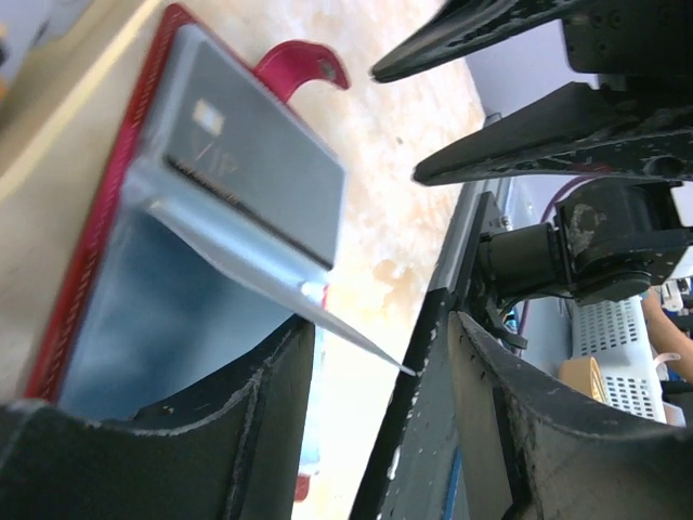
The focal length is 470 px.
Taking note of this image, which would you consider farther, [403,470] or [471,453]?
[403,470]

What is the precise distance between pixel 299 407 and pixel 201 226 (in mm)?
66

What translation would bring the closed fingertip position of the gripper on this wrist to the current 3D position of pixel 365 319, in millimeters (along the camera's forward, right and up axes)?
(93, 0, -11)

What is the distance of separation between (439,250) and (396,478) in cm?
16.8

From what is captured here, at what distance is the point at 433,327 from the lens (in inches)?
12.18

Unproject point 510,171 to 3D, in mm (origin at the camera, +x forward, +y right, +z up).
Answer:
(154, 55, 30)

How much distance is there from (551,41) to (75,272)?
2.009 feet

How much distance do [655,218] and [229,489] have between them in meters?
0.345

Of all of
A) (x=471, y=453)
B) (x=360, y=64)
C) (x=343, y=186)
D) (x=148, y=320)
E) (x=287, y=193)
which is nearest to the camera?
(x=471, y=453)

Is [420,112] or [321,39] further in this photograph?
[420,112]

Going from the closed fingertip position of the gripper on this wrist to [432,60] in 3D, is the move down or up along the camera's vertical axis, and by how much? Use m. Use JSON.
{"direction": "up", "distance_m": 0.079}

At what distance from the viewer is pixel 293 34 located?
0.783 ft

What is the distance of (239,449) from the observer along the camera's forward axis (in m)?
0.072

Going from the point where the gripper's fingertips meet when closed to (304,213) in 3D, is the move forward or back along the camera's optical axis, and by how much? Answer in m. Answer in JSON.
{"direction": "forward", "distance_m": 0.044}

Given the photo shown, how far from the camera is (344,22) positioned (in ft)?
0.952

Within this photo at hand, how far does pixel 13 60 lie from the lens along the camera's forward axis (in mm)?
111

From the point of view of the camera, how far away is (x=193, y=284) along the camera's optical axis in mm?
145

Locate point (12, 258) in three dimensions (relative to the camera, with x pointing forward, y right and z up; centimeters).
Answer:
(11.5, -7.9, 0.0)

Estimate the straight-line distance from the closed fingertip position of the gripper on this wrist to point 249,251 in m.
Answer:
0.053

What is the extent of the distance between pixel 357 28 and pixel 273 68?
0.424ft

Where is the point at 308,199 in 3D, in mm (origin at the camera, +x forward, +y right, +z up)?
(195, -16, 25)

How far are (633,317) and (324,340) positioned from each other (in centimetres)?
61.5

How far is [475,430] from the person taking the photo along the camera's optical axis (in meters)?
0.102

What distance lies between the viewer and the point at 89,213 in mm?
132

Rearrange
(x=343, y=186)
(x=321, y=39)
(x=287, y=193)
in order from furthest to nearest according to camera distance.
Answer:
(x=321, y=39) > (x=343, y=186) > (x=287, y=193)

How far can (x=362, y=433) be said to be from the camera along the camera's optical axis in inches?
8.63

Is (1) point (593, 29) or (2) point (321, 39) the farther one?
(2) point (321, 39)
